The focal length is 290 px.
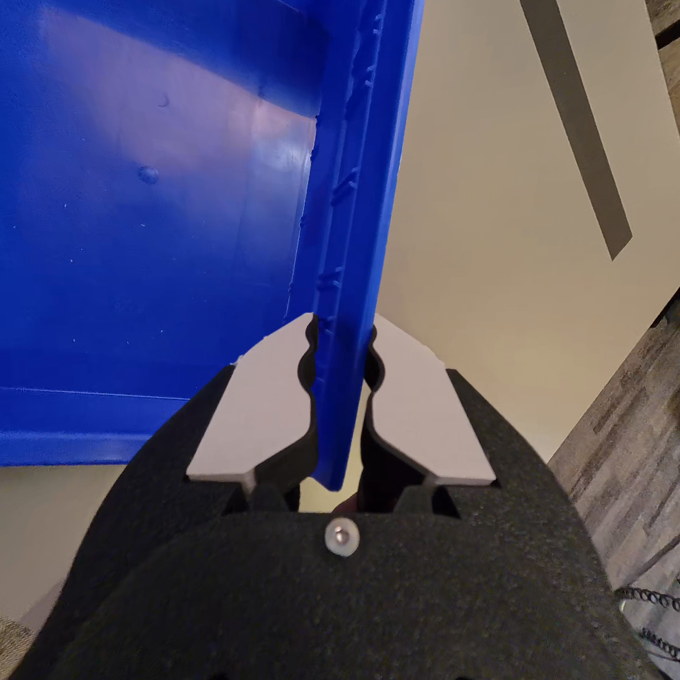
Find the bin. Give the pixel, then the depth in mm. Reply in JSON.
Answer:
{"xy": [353, 220], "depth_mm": 130}

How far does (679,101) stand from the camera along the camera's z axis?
160.5 centimetres

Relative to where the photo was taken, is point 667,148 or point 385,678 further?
point 667,148

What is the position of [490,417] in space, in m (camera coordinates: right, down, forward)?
(0.040, 0.021, 0.076)

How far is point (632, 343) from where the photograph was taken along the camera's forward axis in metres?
0.358

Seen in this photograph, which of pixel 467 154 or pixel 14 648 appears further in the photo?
pixel 467 154

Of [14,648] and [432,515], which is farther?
[14,648]

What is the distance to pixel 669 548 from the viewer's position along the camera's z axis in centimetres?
203.4

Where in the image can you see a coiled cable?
(651, 597)

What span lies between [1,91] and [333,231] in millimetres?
174

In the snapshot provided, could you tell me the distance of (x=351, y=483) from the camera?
232mm

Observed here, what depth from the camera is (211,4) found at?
16.5 centimetres

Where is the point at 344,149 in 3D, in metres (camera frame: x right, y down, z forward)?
(0.002, -0.098, 0.147)

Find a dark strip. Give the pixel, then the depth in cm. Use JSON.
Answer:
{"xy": [574, 129], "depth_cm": 29.1}

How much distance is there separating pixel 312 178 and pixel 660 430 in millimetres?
2760

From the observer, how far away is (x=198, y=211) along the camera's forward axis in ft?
0.563

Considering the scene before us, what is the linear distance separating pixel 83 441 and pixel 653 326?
247.8 cm

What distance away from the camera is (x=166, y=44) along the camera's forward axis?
15.9 centimetres

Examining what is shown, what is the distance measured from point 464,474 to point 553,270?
32.0 cm

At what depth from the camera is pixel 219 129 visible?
0.171 metres
